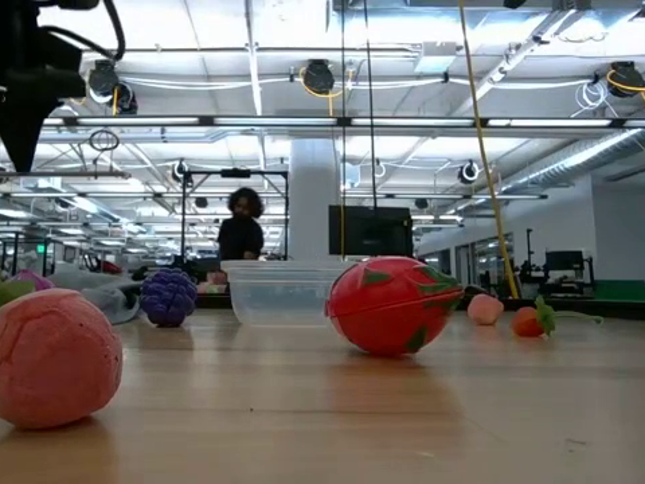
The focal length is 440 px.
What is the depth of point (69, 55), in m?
0.429
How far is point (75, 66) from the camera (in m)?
0.438
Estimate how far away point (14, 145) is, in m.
0.393
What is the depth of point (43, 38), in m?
0.404
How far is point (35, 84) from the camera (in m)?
0.338
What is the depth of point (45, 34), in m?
0.405
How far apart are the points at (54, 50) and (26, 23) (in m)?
0.030
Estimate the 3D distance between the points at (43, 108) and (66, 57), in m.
0.077
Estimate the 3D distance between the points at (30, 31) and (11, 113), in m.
0.080
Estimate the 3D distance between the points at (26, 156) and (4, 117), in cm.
4.8
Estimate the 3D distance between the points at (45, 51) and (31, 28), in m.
0.021
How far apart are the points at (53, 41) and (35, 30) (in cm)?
2.0
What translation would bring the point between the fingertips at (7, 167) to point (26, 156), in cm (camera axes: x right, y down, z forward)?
3.1, -0.6, -2.2
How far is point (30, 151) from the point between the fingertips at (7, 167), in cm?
4.2
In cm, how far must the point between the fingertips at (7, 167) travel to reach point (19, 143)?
5.0
